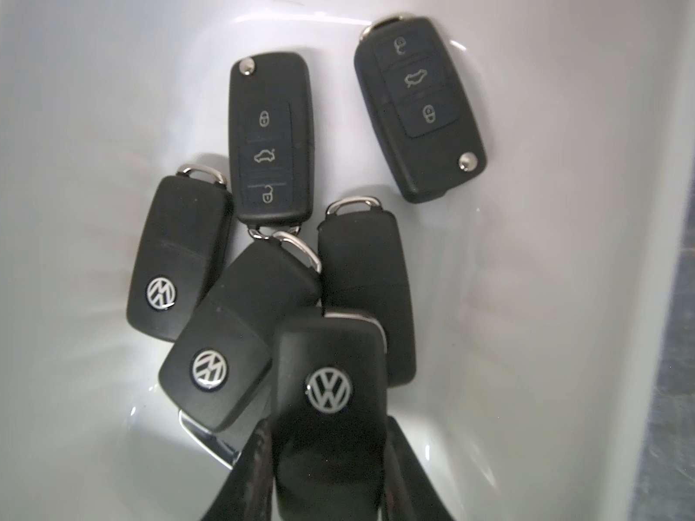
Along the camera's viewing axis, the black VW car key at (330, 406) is 7.7 centimetres out.
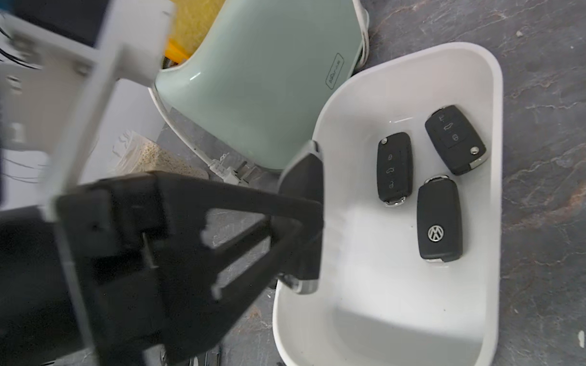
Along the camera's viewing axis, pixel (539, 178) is 21.8 centimetres out.
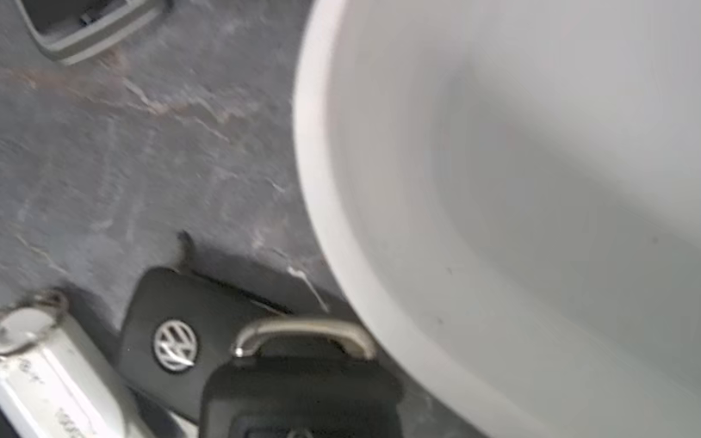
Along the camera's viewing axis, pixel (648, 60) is 14.1 centimetres out.
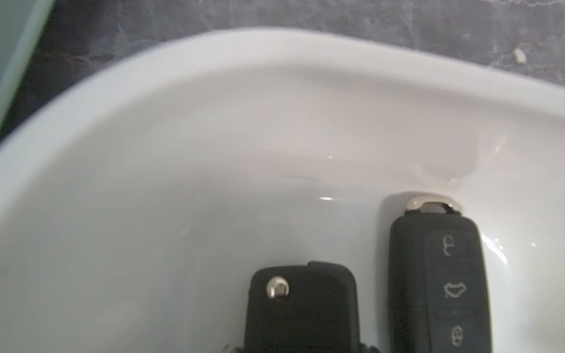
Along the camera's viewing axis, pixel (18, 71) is 8.7 centimetres out.
